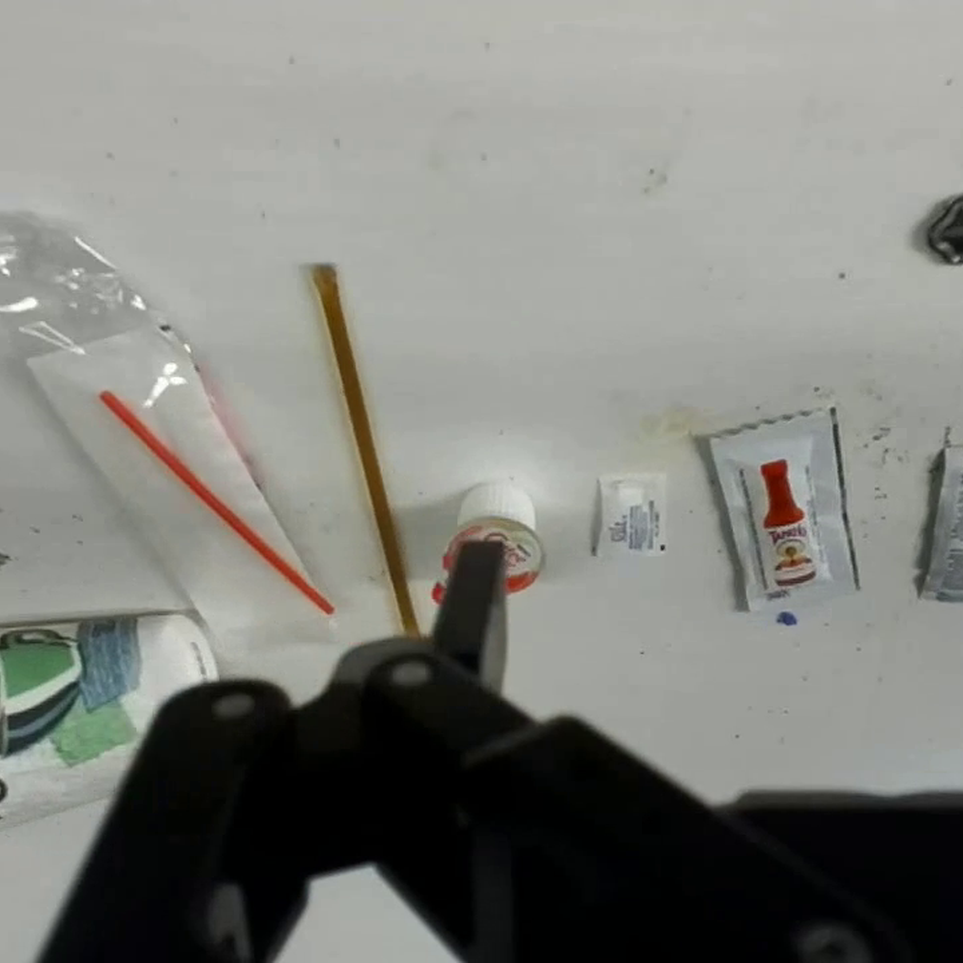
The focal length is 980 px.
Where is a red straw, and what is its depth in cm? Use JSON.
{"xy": [121, 409], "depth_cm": 32.0}
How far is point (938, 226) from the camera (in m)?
0.293
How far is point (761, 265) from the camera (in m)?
0.303
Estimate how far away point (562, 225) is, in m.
0.297
